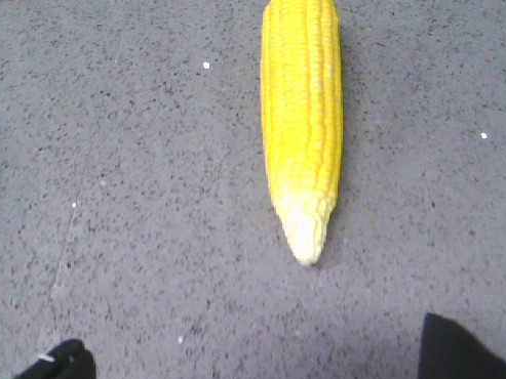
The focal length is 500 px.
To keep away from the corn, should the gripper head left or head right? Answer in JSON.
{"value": "left"}
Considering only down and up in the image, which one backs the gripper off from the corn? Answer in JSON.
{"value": "down"}
